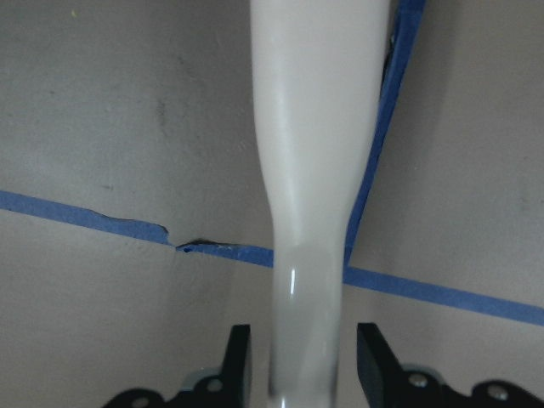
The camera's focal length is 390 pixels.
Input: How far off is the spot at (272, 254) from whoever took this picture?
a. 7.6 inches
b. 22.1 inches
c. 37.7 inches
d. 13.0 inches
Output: a. 7.6 inches
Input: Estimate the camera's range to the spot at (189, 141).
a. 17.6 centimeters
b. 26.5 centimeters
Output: a. 17.6 centimeters
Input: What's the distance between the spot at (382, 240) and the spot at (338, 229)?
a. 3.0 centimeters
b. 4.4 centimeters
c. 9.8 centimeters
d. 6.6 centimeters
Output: d. 6.6 centimeters
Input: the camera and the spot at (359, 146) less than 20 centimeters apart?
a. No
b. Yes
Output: b. Yes
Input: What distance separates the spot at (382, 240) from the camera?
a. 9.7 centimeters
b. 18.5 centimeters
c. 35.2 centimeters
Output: b. 18.5 centimeters
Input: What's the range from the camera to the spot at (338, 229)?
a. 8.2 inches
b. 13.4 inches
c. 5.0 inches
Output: c. 5.0 inches
